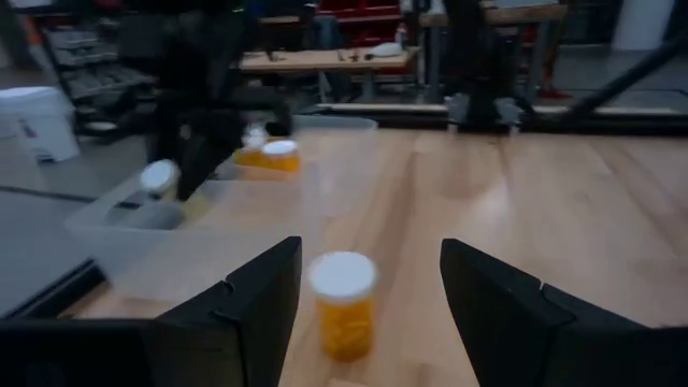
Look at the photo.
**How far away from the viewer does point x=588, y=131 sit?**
Point x=588, y=131 sits about 60.3 cm away.

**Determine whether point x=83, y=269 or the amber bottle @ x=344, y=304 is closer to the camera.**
The amber bottle @ x=344, y=304, I think.

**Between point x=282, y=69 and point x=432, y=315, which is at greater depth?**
It's point x=282, y=69.

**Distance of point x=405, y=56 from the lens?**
214.6 cm, roughly.

